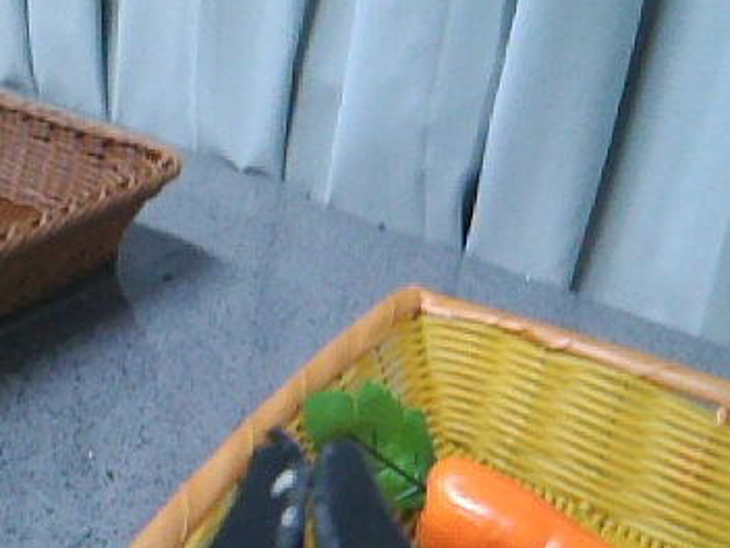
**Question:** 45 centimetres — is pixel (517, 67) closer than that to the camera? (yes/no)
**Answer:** No.

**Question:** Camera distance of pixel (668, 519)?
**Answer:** 45.1 centimetres.

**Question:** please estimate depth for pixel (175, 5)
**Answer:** 77.9 centimetres.

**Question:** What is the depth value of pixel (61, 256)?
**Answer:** 53.5 centimetres.

